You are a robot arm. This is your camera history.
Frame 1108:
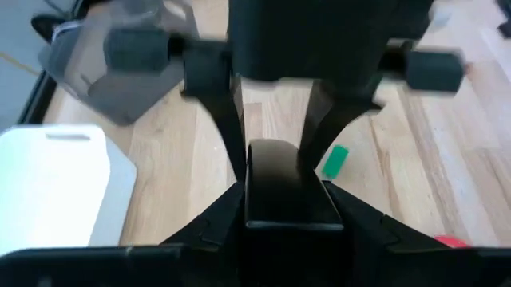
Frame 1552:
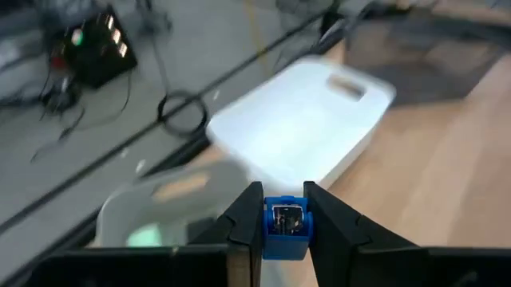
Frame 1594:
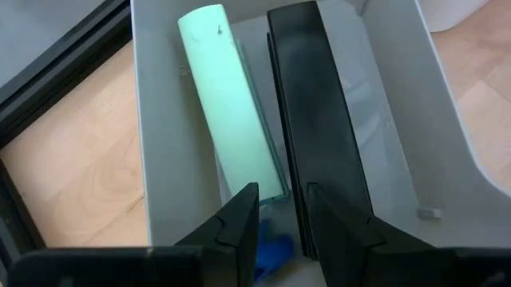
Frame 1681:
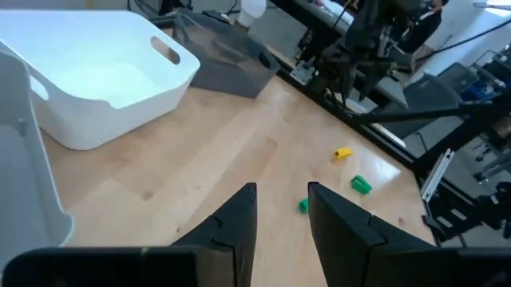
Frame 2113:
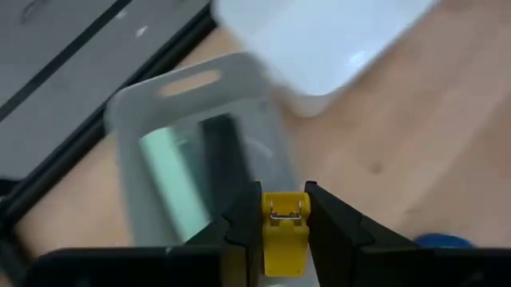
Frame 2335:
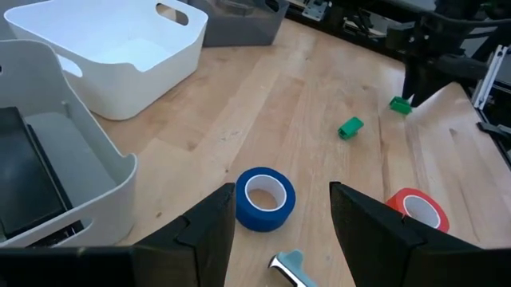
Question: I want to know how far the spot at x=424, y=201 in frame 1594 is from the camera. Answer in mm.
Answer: around 151 mm

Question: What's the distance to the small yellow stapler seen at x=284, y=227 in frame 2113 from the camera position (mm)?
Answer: around 87 mm

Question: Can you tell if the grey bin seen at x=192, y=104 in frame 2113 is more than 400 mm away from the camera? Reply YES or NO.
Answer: NO

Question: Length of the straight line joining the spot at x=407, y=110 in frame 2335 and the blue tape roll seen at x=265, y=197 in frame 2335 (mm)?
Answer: around 354 mm

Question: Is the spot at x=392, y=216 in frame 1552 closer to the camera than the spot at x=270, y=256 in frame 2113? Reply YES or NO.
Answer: NO

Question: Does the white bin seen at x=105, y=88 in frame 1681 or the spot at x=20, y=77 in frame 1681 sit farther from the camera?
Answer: the white bin seen at x=105, y=88 in frame 1681

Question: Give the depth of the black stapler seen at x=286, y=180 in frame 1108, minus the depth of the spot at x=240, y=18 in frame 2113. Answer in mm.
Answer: -138 mm

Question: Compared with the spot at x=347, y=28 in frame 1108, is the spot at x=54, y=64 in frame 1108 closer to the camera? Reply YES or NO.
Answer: NO

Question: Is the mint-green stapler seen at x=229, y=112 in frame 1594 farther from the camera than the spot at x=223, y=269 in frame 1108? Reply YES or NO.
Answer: YES

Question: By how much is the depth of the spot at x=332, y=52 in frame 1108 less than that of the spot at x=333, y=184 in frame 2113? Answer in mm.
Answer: 184 mm

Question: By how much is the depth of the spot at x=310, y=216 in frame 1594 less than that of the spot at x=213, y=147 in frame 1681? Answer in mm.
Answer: 285 mm

